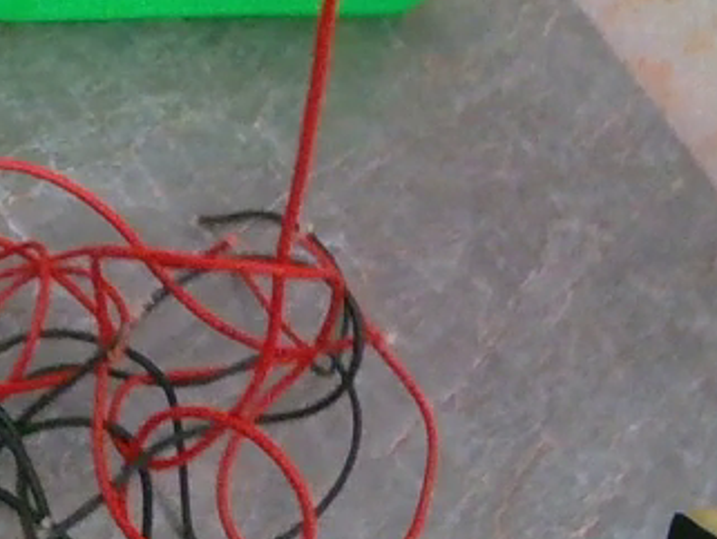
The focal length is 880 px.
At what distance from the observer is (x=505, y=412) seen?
1.409 ft

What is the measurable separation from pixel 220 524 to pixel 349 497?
0.059 metres

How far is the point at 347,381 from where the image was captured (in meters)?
0.381

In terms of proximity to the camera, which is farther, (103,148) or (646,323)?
(646,323)

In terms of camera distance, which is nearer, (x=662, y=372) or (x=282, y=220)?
(x=282, y=220)

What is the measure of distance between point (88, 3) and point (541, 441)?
29.7 cm

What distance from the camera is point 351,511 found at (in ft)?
1.176

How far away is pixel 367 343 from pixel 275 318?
54mm

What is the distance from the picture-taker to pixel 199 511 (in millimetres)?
325

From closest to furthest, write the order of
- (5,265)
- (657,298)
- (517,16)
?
(5,265), (657,298), (517,16)

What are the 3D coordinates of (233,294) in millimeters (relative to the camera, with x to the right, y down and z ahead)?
(-55, 11, 383)

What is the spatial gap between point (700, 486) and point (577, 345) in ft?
0.303

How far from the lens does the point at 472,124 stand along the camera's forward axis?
1.779 feet

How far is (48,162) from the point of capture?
14.49 inches

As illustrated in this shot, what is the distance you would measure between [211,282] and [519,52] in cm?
33.1

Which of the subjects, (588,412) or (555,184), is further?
(555,184)

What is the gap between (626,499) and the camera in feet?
1.444

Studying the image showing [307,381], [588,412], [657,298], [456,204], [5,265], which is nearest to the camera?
[5,265]

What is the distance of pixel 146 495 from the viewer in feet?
1.027

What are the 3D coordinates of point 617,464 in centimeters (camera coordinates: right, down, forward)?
(12.6, 9.5, 44.9)

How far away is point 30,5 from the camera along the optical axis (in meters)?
0.380

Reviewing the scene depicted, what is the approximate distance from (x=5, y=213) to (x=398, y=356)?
0.186 metres

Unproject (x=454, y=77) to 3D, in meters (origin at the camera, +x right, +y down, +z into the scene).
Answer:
(0.060, -0.122, 0.559)
